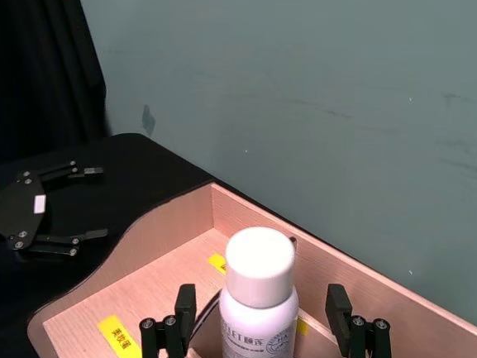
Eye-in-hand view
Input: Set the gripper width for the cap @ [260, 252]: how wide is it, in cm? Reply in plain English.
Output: The span of the cap @ [260, 252] from edge to edge is 3.1 cm.
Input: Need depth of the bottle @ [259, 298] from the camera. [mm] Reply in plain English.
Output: The camera sees the bottle @ [259, 298] at a depth of 157 mm.
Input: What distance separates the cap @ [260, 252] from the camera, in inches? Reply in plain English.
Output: The camera is separated from the cap @ [260, 252] by 6.3 in.
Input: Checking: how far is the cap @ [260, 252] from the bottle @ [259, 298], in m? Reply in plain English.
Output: Measured point to point, the cap @ [260, 252] and the bottle @ [259, 298] are 0.022 m apart.
